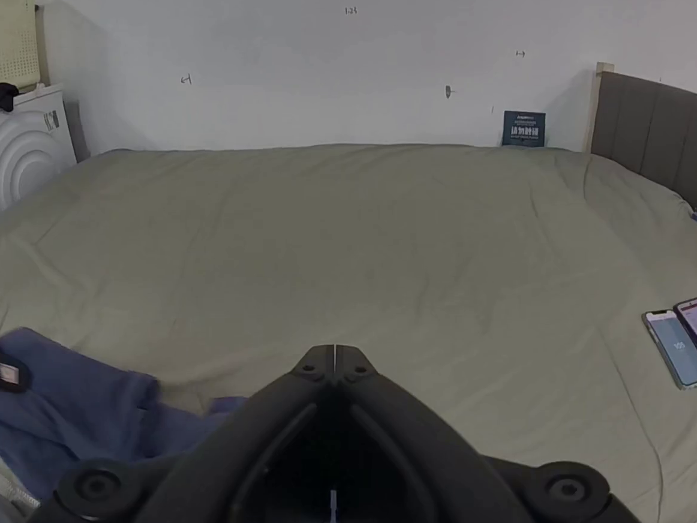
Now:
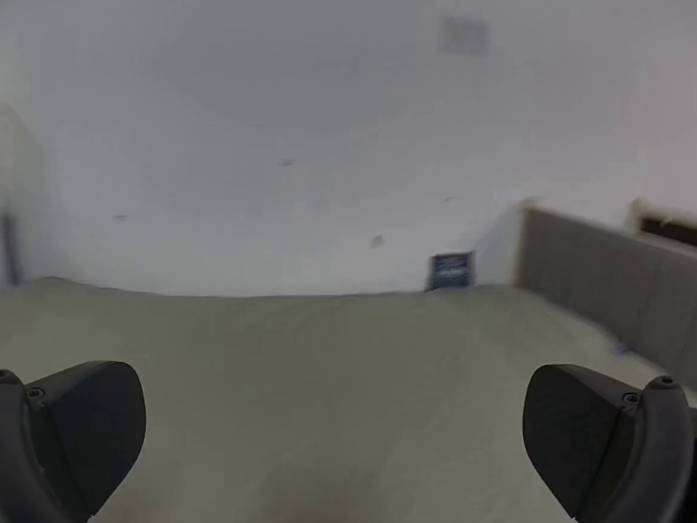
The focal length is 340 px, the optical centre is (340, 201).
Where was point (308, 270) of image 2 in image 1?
[377, 120]
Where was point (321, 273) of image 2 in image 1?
[391, 124]
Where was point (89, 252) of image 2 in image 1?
[156, 120]
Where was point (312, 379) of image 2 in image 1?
[382, 207]
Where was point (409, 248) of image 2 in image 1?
[480, 100]
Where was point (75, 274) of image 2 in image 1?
[143, 145]
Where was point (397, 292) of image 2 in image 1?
[468, 145]
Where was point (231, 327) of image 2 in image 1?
[300, 168]
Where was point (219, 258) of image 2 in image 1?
[287, 110]
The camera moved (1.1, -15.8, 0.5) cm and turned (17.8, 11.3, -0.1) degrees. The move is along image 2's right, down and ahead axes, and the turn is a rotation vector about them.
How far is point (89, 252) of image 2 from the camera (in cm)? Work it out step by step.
Same point in image 1: (156, 120)
Lens distortion: too large to triangulate
Estimated depth ≈ 105.4 cm
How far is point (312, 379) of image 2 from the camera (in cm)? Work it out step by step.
Same point in image 1: (382, 207)
Lens distortion: too large to triangulate
Estimated depth ≈ 68.6 cm
